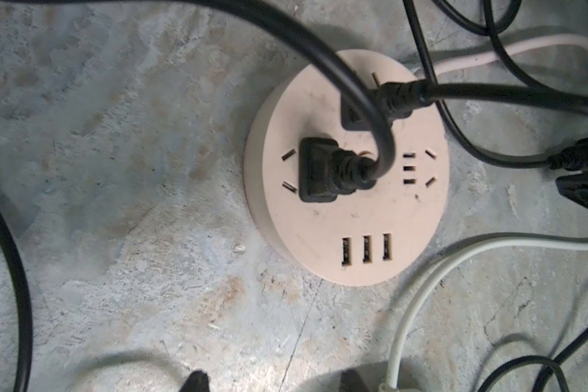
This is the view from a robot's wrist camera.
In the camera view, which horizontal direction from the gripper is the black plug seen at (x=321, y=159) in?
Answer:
right
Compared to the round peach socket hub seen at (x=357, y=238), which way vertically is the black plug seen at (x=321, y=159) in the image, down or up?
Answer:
up
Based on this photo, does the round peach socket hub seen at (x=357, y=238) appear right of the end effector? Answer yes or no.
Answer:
yes
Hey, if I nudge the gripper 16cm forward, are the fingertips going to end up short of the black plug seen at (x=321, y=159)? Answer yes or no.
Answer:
no
